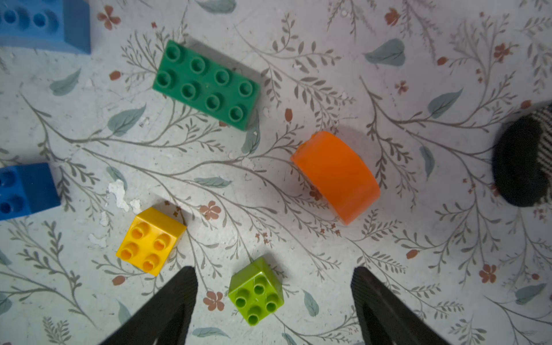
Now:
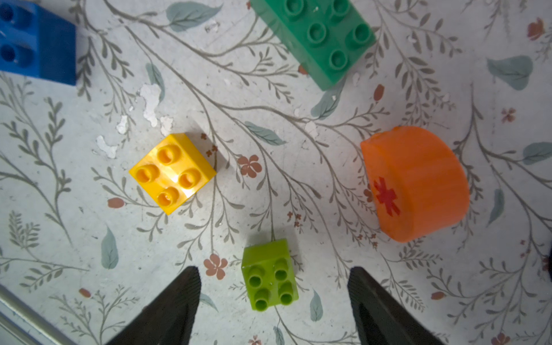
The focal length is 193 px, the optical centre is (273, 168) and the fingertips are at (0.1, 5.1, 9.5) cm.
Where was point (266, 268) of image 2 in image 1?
[248, 288]
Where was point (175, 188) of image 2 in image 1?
[154, 253]
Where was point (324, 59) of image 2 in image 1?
[226, 117]
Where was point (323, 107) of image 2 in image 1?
[250, 143]
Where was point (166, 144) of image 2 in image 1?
[135, 224]
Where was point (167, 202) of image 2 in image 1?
[151, 266]
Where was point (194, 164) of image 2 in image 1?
[161, 230]
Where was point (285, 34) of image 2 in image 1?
[195, 108]
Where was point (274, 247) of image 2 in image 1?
[251, 267]
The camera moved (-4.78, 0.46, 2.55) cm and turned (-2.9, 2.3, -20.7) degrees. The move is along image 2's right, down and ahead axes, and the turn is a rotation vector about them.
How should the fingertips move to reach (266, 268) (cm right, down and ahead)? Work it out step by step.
Match in image 1: (248, 288)
Lens distortion: small
Corrected for the turn = (248, 288) rotated by (2.9, -2.3, 20.7) degrees = (203, 259)
Disparity in x = 203 - 266 = -63 px
Pixels from centre = 203 - 273 = -70 px
Depth = (focal length * move right - pixels from centre * move ahead) / disparity = (193 * (-4.78) - (-70) * 2.55) / (-63) = (-922.54 - (-178.5)) / (-63) = -744.04 / (-63) = 11.8 cm
Right of the camera ≈ -0.4 cm
Down from the camera ≈ 5.7 cm
From the fingertips = (right, down, depth) - fingertips = (-0.4, 5.7, 11.8) - (0.1, 5.1, 9.5) = (-0.5, 0.6, 2.3) cm
Between the fingers? no
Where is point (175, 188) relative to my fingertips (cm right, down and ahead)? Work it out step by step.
Match in image 1: (154, 253)
Lens distortion: small
Corrected for the turn = (154, 253) rotated by (2.9, -2.3, 20.7) degrees = (124, 195)
Disparity in x = 124 - 175 = -51 px
Pixels from centre = 124 - 273 = -149 px
Depth = (focal length * move right - pixels from centre * move ahead) / disparity = (193 * (-4.78) - (-149) * 2.55) / (-51) = (-922.54 - (-379.95)) / (-51) = -542.59 / (-51) = 10.6 cm
Right of the camera = (x - centre x) * depth / focal length = (175 - 273) * 10.6 / 193 = -5.4 cm
Down from the camera = (y - centre y) * depth / focal length = (188 - 168) * 10.6 / 193 = 1.1 cm
From the fingertips = (right, down, depth) - fingertips = (-5.4, 1.1, 10.6) - (0.1, 5.1, 9.5) = (-5.5, -4.0, 1.1) cm
Between the fingers? no
